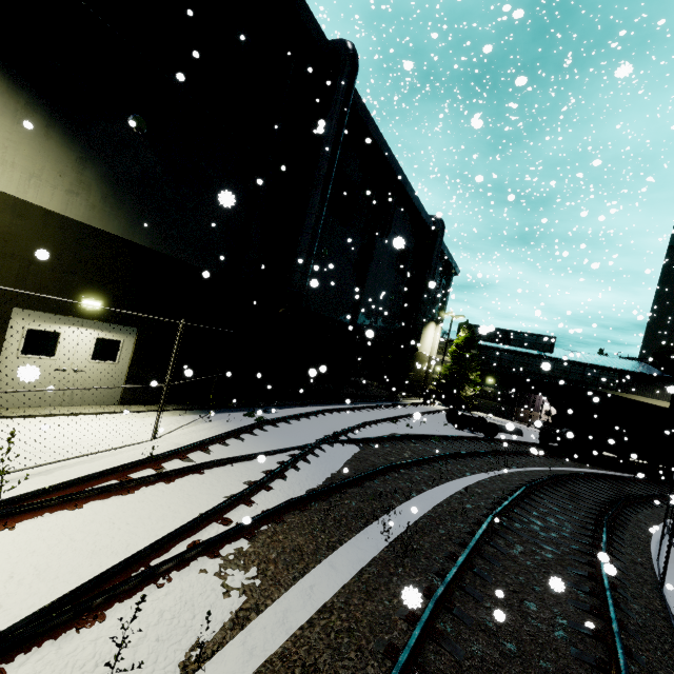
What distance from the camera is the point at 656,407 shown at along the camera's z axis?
20953 millimetres

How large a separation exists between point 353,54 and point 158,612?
18507 millimetres

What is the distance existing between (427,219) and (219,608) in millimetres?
28283

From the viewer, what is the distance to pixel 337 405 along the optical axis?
66.4 ft

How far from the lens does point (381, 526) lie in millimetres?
6969

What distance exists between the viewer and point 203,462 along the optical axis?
23.4 feet

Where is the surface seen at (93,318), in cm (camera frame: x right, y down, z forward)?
(-686, -52, 948)

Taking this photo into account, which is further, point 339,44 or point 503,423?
point 503,423

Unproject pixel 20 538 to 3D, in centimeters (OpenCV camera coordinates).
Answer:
(-390, 248, 415)

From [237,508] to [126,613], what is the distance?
2.50 metres

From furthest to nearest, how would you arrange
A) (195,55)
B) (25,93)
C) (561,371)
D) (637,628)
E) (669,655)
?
(561,371) > (195,55) > (25,93) > (637,628) > (669,655)

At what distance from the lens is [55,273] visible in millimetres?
8586

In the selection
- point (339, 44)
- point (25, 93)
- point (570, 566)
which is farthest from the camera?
point (339, 44)

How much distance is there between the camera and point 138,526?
491 cm

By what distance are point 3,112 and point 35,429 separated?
7023 mm

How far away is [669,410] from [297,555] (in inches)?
1054

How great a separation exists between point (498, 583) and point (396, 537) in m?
1.83

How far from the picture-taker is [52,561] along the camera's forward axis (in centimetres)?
393

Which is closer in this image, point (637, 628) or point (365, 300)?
point (637, 628)

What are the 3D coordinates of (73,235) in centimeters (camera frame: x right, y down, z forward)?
(-686, -264, 876)

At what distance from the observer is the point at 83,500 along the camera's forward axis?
16.8 feet

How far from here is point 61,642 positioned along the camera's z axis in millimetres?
3055

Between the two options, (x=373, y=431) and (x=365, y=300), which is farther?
(x=365, y=300)
